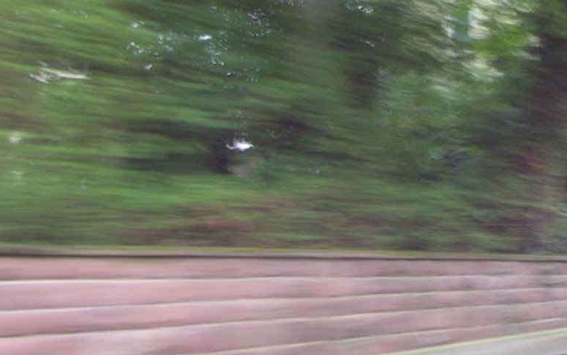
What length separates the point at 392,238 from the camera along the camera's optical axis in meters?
8.84

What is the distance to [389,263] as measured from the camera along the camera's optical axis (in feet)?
24.2

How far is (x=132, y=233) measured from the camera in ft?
21.5

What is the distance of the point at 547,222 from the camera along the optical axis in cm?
1039

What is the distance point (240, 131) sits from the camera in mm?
7331

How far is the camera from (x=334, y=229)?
785cm

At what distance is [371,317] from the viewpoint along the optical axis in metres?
7.08

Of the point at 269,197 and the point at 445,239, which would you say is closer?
the point at 269,197

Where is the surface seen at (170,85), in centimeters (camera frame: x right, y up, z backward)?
(-103, 80, -680)

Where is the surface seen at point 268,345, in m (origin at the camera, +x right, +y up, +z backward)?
(-0.13, -1.37, -6.10)

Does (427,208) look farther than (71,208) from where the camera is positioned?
Yes

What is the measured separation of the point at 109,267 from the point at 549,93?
7.43 meters

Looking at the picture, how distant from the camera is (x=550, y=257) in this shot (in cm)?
969

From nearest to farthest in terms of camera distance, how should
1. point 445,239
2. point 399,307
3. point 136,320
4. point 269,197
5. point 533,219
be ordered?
1. point 136,320
2. point 269,197
3. point 399,307
4. point 445,239
5. point 533,219

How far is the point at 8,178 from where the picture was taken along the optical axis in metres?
5.40

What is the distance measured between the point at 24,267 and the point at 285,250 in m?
2.35

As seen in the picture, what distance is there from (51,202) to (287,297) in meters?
2.15

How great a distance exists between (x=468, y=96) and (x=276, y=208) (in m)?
4.76

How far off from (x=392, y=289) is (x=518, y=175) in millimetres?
3564

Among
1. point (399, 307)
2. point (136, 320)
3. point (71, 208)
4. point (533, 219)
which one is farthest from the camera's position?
point (533, 219)

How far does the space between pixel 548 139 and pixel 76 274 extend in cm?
753

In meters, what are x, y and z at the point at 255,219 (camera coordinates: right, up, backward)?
(-0.27, -0.40, -7.00)
